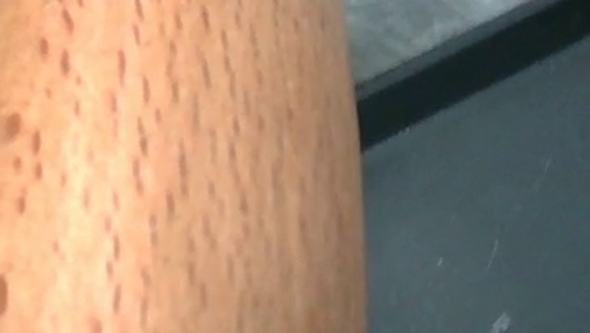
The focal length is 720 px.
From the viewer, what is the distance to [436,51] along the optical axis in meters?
0.272

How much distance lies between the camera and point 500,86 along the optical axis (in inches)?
11.36

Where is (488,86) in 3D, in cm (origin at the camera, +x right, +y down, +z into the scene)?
(7.5, -3.1, 28.8)

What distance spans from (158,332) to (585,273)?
23.4 cm

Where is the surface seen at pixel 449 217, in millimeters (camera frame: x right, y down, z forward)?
(56, 19, 264)

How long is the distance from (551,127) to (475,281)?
7.0 cm

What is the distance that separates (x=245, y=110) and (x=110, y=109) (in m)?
0.010

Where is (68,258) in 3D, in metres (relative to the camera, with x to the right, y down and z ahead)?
(-0.015, 0.006, 0.046)

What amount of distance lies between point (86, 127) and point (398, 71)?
0.227m

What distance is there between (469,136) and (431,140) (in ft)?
0.047

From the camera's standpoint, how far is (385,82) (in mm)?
267

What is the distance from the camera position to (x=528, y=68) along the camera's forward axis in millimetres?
291

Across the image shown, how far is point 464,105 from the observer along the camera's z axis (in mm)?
286

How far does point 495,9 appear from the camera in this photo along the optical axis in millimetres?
309

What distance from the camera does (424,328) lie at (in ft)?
0.801

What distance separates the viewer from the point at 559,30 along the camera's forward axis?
0.943ft

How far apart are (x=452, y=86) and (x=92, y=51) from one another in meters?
0.240

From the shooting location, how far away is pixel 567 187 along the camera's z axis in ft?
0.873
